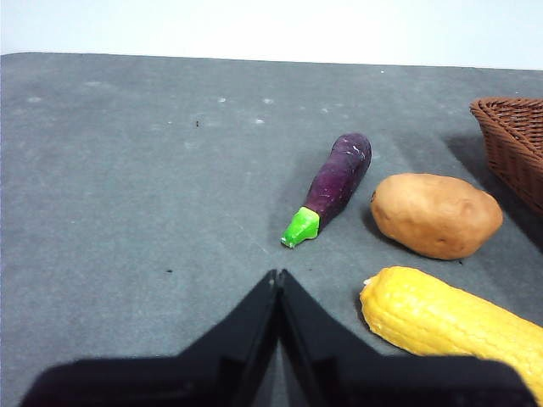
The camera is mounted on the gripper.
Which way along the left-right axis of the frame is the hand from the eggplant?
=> left
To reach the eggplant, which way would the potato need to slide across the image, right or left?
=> left
